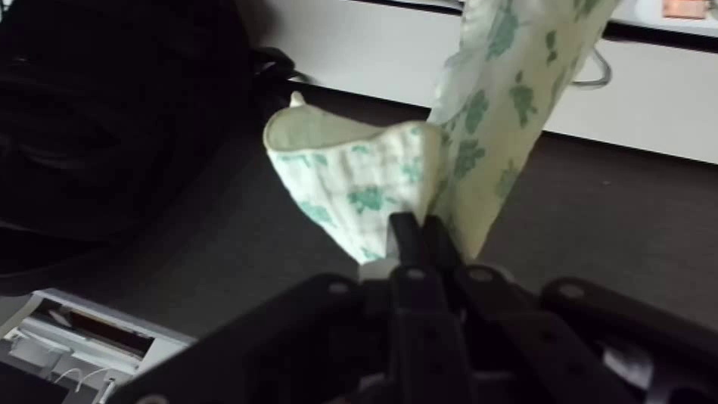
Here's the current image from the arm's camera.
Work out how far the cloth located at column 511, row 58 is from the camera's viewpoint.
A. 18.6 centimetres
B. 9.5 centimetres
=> A.
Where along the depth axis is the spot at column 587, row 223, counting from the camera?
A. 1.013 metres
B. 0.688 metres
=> B.
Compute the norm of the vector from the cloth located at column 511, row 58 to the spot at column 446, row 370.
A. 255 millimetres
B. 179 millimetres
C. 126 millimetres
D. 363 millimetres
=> C.
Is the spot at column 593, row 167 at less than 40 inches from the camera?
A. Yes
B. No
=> A.
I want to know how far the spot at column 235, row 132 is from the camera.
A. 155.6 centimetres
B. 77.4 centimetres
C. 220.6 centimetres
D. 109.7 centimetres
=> B.
